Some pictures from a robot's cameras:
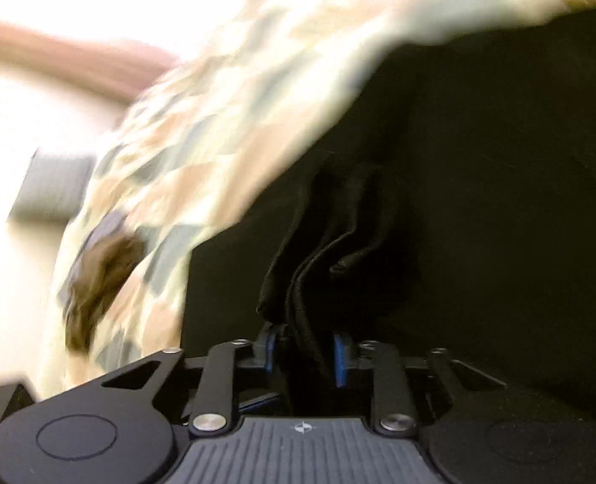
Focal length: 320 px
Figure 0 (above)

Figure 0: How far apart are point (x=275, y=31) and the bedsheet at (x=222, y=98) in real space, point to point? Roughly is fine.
13 cm

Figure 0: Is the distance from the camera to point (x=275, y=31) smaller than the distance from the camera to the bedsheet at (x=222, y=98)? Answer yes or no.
yes

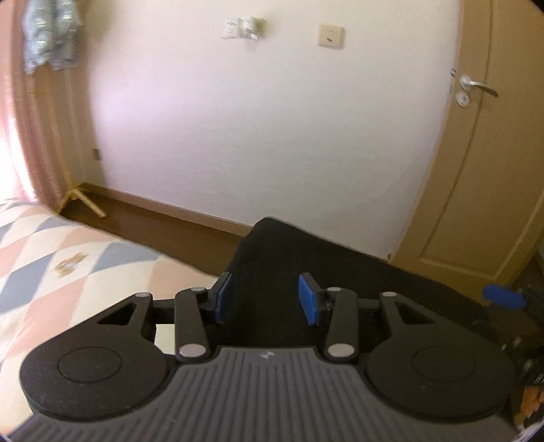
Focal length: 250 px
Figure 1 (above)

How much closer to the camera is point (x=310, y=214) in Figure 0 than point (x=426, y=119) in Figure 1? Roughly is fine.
67 cm

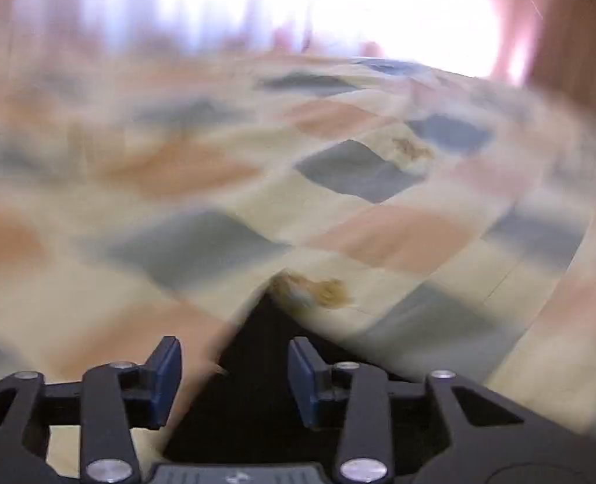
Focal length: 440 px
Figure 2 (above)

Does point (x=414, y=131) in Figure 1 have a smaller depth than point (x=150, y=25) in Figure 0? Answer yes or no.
yes

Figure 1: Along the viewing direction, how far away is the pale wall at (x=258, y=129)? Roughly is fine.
102 cm

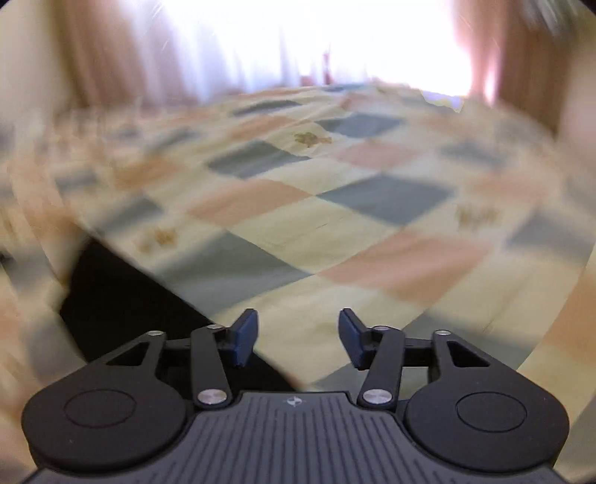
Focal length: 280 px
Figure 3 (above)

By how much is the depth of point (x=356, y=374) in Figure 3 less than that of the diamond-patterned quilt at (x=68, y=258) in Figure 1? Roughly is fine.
15 cm

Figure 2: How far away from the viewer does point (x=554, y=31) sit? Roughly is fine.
143 cm

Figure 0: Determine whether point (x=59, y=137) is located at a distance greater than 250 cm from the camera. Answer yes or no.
no

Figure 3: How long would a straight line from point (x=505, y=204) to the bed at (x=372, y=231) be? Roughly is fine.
23 cm

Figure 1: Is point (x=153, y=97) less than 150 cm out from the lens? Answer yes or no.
yes

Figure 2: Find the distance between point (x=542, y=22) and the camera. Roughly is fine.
142 cm

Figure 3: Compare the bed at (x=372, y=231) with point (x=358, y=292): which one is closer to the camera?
point (x=358, y=292)

